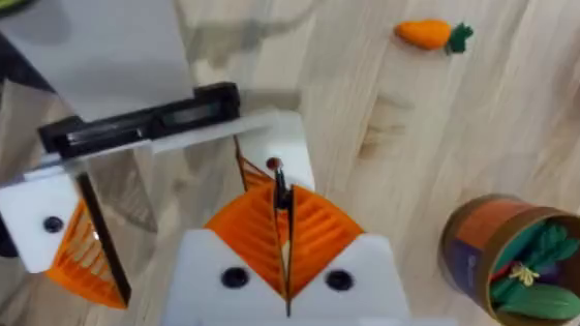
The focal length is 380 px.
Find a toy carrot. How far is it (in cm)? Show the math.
Pixel: (430, 34)
Edges: (396, 27), (464, 40)
Size in pixels = √((464 - 396)² + (40 - 27)²) = 69 px
Physical size ≈ 7.3 cm
Distance from the camera = focal length × physical size / size in pixels = 380 × 7.3 / 69 = 40.2 cm
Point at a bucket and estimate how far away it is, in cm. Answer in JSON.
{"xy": [492, 218], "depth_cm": 40.9}
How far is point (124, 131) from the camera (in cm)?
20.1
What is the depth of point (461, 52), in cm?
40.2
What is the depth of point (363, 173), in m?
0.435
